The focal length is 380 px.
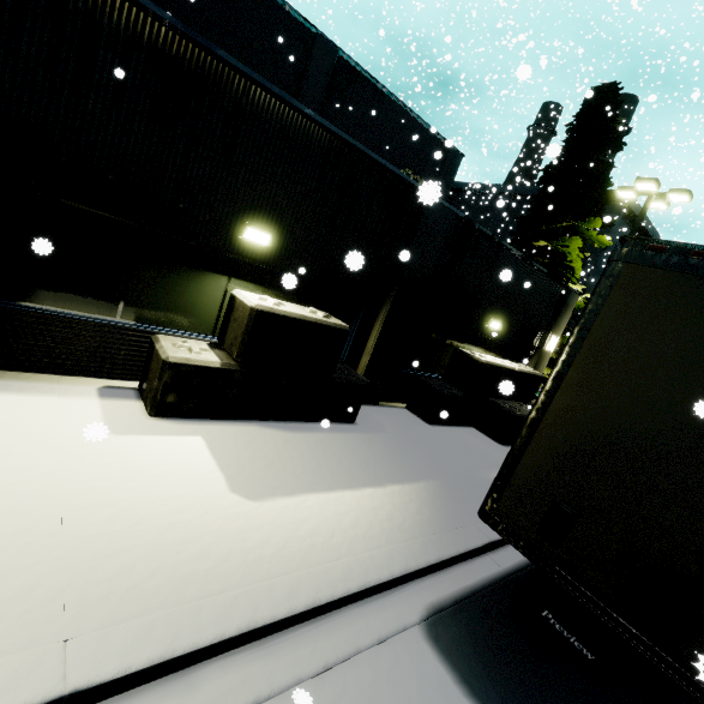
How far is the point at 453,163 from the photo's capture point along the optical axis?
1871cm

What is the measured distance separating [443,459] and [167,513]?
547cm

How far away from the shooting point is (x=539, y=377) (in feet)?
40.3

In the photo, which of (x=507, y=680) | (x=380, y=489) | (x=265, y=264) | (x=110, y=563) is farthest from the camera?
(x=265, y=264)

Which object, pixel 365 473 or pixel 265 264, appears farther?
pixel 265 264

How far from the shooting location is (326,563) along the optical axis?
4.02 metres

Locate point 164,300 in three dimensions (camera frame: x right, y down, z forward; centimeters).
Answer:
(-303, -83, 621)

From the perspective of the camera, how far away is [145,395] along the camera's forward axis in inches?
223

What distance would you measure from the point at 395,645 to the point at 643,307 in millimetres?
3781

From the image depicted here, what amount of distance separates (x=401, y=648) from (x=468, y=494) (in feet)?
11.3

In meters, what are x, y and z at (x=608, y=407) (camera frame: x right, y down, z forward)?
(2.09, 0.45, 3.13)

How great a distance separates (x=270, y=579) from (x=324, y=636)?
679 millimetres

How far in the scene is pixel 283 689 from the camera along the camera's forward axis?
2936 millimetres

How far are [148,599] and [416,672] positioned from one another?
96.7 inches

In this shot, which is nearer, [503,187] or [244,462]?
[244,462]

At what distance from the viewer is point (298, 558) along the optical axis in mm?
3943

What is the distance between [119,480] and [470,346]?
9930 mm

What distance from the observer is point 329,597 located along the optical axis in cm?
359

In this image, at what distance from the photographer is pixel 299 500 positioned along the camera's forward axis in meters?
4.85

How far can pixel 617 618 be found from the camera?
2.82m

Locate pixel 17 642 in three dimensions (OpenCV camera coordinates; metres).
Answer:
(-2.13, 1.85, 2.45)

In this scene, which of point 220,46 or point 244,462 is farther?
point 220,46

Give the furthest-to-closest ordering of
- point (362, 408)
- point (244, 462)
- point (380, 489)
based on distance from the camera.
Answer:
point (362, 408), point (380, 489), point (244, 462)
